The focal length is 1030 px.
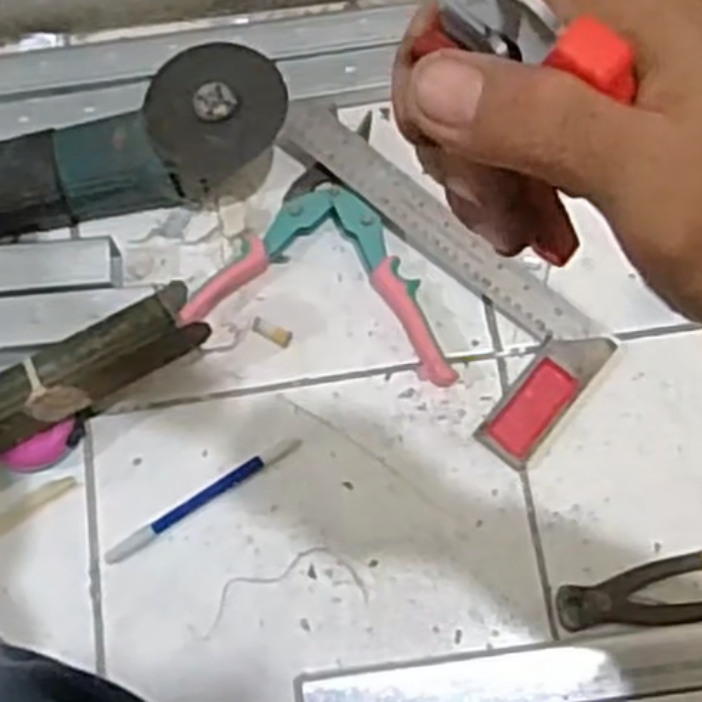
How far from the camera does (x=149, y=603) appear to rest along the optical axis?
0.705 metres

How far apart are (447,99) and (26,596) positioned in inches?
22.96

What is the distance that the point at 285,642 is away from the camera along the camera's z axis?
0.694 metres

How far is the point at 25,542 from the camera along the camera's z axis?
28.18 inches

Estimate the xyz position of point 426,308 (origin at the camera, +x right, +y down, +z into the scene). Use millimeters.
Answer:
(56, -32, 762)

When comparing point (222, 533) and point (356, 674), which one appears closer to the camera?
point (356, 674)

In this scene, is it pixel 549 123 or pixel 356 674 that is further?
pixel 356 674

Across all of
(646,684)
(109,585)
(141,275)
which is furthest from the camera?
(141,275)

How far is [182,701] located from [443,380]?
28.1cm

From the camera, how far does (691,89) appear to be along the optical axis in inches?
8.54

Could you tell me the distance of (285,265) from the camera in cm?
77.9

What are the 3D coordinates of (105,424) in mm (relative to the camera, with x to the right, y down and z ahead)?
(-177, 53, 750)

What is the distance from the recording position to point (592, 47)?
0.704 feet

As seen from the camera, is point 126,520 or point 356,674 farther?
point 126,520

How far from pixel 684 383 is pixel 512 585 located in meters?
0.190

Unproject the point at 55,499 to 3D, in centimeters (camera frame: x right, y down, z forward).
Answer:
(-20.7, 10.4, 72.8)

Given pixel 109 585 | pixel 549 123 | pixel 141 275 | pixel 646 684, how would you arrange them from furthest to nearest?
pixel 141 275 → pixel 109 585 → pixel 646 684 → pixel 549 123

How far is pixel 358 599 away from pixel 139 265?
0.981 ft

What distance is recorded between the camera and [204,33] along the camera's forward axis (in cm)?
82.7

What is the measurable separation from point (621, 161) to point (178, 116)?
559 millimetres

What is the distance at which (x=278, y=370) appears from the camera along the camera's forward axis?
0.757 m

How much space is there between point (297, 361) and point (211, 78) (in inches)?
8.31

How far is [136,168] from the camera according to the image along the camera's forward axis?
75.3 centimetres
